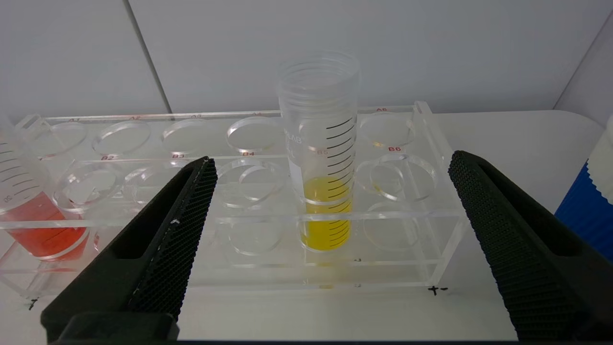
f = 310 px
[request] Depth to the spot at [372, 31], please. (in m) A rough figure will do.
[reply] 0.27 m, roughly.
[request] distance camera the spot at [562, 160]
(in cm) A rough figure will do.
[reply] Depth: 25 cm.
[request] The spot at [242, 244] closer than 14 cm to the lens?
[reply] no
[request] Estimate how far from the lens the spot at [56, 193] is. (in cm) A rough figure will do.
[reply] I'd say 16 cm.
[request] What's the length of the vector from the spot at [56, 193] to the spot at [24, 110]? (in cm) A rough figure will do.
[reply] Straight line: 22 cm.
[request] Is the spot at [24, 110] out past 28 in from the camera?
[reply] no
